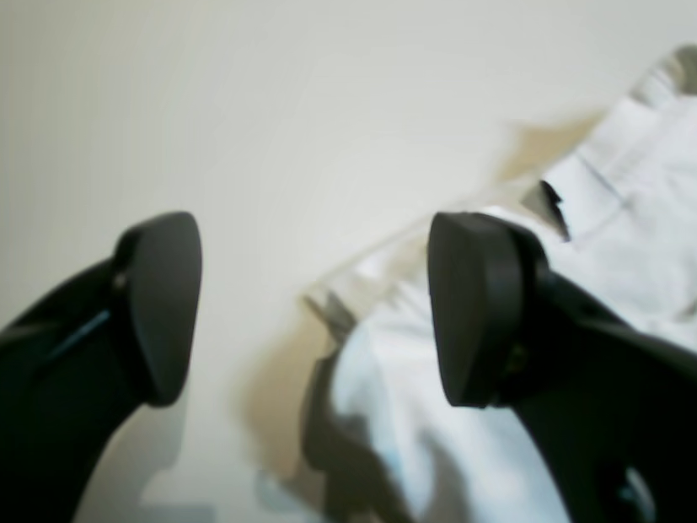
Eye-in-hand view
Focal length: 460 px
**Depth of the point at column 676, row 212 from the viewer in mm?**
approx. 214 mm

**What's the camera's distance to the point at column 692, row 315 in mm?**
approx. 214 mm

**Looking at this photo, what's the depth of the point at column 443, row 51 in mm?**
approx. 262 mm

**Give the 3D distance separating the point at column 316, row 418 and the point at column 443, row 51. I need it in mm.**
approx. 209 mm

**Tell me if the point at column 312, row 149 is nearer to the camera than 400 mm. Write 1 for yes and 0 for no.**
1

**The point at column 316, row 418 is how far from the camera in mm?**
approx. 213 mm

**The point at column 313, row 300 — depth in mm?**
approx. 225 mm

